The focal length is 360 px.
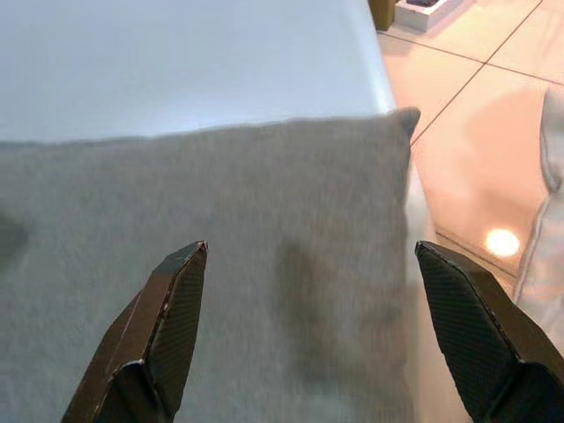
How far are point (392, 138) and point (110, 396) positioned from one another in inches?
8.55

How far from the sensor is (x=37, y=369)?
190 millimetres

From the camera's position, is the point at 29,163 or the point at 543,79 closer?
the point at 29,163

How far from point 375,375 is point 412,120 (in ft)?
0.553

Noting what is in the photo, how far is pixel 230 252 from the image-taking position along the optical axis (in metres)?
0.210

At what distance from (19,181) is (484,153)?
867mm

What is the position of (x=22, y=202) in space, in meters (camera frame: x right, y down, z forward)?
(-0.185, -0.004, 0.254)

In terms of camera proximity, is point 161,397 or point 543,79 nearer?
point 161,397

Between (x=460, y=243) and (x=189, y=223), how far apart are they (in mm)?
671

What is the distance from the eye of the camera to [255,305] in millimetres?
193

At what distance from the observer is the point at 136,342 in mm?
69

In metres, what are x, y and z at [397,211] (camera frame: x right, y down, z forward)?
(0.069, 0.002, 0.212)

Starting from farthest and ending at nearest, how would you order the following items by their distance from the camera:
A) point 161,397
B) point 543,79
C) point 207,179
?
point 543,79 > point 207,179 > point 161,397

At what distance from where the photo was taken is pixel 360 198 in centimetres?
21.4

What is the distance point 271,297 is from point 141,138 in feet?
0.569

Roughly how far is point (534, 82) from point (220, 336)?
1044mm

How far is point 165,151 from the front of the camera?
26.5 centimetres

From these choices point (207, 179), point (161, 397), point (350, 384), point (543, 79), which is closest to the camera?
point (161, 397)

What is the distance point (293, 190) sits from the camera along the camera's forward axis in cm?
22.1

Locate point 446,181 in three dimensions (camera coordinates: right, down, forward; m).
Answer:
(0.370, -0.059, 0.804)

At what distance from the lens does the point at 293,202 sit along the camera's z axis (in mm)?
217

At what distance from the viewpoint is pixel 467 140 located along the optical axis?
2.758 feet

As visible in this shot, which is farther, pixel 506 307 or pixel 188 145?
pixel 188 145
